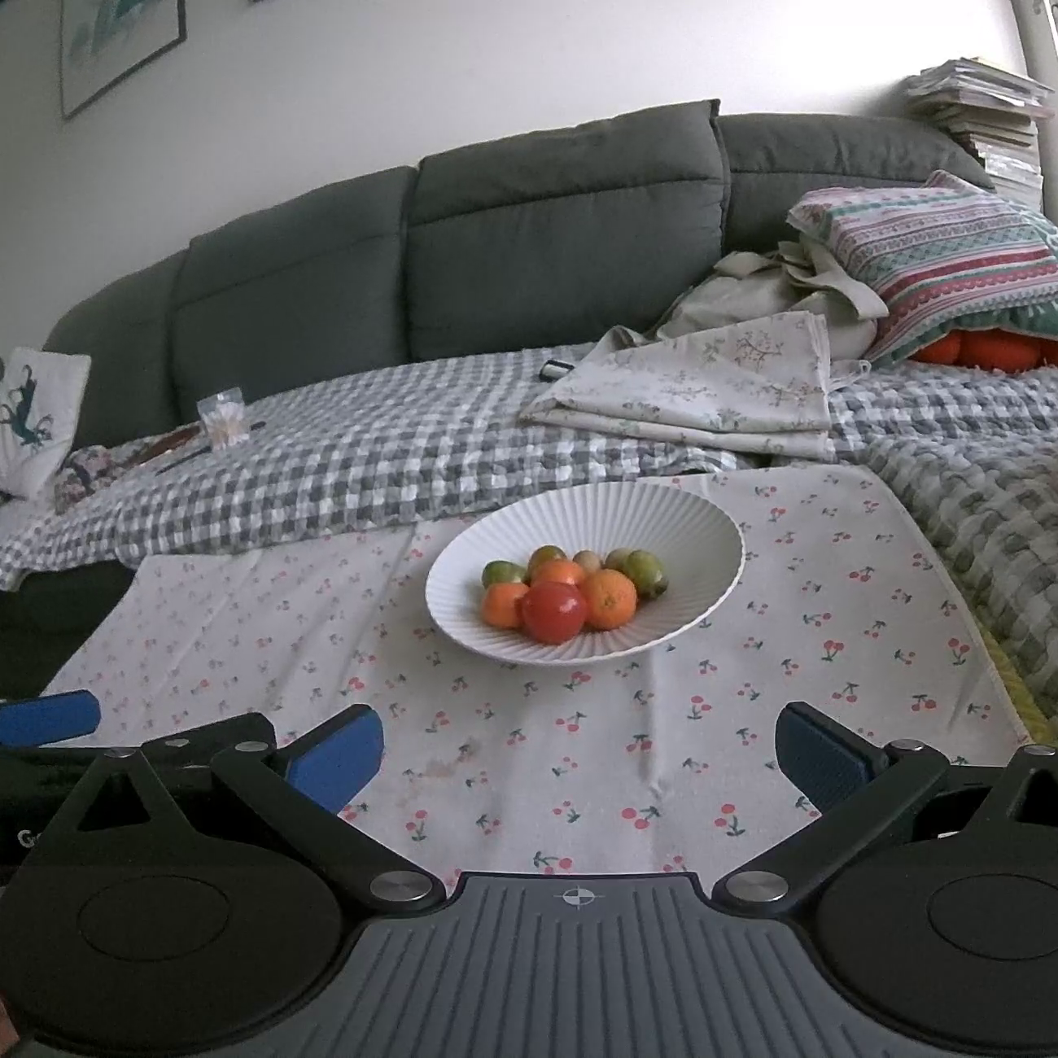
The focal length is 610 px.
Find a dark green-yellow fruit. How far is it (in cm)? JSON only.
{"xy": [640, 567], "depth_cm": 40.0}
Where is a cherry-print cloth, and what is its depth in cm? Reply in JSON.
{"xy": [640, 762], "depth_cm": 30.2}
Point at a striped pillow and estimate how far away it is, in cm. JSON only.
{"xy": [943, 251], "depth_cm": 54.9}
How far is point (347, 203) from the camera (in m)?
1.001
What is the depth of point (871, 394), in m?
0.564
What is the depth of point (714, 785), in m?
0.281
